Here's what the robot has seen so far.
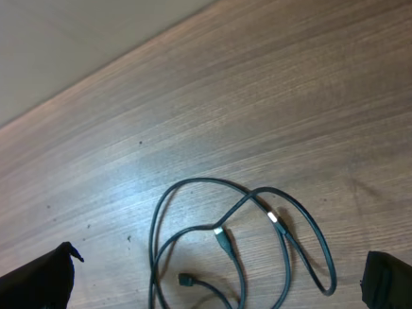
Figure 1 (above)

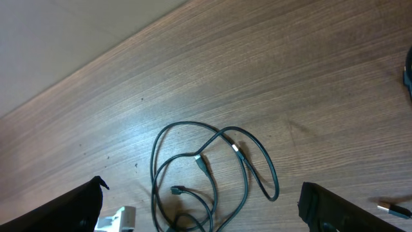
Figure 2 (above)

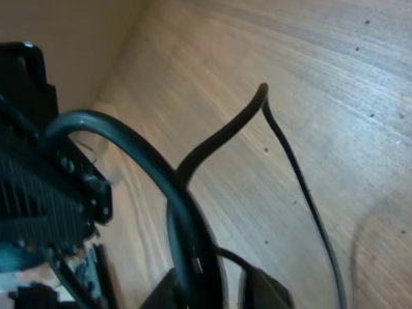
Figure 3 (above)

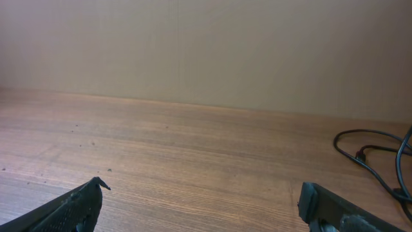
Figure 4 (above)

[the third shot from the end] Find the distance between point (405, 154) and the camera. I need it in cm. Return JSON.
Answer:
{"estimate_cm": 28}
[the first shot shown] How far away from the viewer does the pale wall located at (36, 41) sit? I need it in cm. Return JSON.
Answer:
{"estimate_cm": 45}
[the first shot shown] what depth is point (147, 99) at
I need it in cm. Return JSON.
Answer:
{"estimate_cm": 49}
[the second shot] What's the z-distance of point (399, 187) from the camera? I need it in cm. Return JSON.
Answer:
{"estimate_cm": 29}
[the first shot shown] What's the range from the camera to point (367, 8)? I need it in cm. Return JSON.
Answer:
{"estimate_cm": 35}
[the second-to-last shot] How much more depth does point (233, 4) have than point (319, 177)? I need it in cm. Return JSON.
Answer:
{"estimate_cm": 20}
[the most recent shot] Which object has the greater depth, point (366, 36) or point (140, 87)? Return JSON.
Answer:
{"estimate": "point (140, 87)"}
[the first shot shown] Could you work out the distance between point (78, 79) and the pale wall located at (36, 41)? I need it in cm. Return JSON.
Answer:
{"estimate_cm": 12}
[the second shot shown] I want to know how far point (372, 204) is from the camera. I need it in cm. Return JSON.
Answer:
{"estimate_cm": 30}
